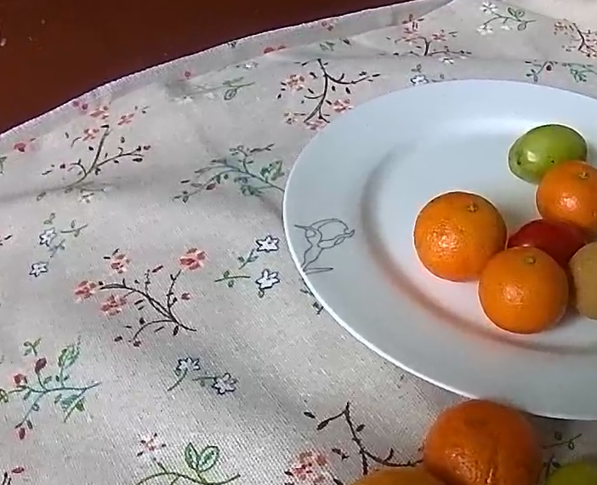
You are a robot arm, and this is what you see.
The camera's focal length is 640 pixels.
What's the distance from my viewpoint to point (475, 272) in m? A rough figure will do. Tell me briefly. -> The depth of point (475, 272) is 0.21 meters.
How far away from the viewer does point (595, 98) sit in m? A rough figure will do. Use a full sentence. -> Seen from the camera, point (595, 98) lies at a depth of 0.32 meters.
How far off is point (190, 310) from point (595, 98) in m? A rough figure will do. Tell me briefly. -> distance from point (595, 98) to point (190, 310) is roughly 0.25 meters
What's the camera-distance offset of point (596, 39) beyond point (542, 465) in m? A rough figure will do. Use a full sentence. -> Point (596, 39) sits deeper in the scene than point (542, 465), by 0.22 meters.
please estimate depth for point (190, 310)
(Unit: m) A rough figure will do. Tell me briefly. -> Point (190, 310) appears at a camera distance of 0.23 meters.
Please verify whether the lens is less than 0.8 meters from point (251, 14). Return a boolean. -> True
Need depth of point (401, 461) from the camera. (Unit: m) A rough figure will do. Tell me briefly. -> Measured from the camera, point (401, 461) is 0.18 meters away.
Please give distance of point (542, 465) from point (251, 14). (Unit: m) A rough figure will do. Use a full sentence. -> The direct distance between point (542, 465) and point (251, 14) works out to 0.30 meters.
